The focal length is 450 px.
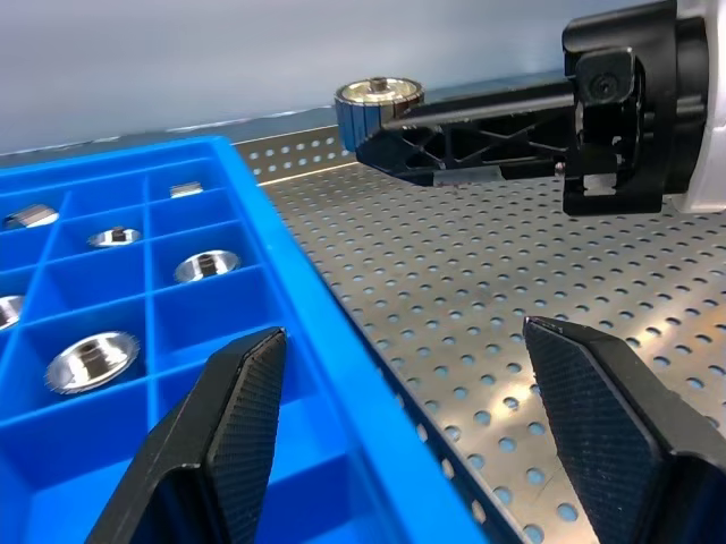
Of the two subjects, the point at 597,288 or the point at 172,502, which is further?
the point at 597,288

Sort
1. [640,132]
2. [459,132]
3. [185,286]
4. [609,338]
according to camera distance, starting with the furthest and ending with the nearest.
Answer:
[185,286] → [459,132] → [640,132] → [609,338]

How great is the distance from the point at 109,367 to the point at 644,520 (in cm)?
17.9

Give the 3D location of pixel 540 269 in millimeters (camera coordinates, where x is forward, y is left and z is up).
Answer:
(321, -126, 6)

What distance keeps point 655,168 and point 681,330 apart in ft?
0.570

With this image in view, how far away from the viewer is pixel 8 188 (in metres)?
0.267

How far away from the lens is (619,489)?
0.068m

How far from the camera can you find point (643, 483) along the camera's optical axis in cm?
6.3

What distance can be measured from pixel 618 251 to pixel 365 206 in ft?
0.698

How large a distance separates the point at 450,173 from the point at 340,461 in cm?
10.6

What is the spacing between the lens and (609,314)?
0.902 ft

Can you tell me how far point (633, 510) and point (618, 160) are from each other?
107 mm

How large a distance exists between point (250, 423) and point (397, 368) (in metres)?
0.174

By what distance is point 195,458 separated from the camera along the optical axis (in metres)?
0.062

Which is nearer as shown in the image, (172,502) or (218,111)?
(172,502)

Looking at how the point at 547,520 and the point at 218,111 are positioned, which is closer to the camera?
the point at 547,520

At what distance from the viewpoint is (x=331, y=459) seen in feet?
0.407

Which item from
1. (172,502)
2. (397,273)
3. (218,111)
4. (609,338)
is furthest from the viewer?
(218,111)

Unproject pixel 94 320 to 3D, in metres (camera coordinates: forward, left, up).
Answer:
(0.182, 0.110, -0.018)

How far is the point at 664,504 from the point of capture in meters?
0.063

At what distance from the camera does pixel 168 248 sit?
220mm

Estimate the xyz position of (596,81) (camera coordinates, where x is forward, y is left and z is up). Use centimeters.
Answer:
(12.4, -6.5, 5.5)

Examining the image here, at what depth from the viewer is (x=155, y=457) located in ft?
0.209
